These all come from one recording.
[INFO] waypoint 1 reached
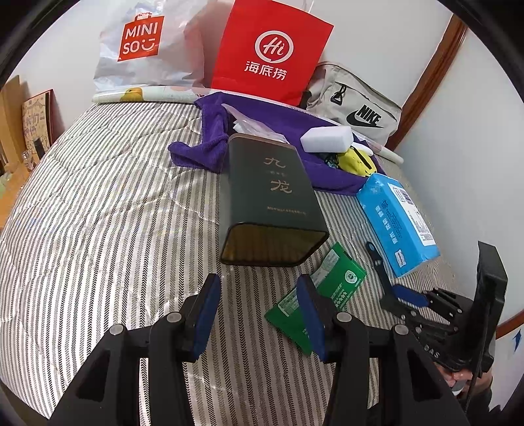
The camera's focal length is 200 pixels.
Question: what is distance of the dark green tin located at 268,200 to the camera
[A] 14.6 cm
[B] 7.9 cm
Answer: A

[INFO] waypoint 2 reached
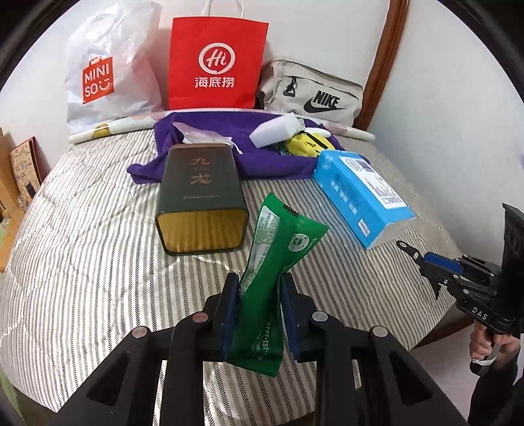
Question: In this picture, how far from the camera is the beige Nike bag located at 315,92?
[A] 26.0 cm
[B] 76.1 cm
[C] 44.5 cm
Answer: C

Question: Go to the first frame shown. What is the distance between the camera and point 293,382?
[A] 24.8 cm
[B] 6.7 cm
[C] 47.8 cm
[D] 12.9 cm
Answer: D

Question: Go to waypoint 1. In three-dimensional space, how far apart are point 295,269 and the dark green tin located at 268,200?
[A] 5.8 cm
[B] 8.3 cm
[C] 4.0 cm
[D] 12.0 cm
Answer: B

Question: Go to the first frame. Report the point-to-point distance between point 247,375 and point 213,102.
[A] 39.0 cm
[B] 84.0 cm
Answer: A

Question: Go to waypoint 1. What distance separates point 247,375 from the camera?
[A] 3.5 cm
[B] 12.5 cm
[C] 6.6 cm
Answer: B

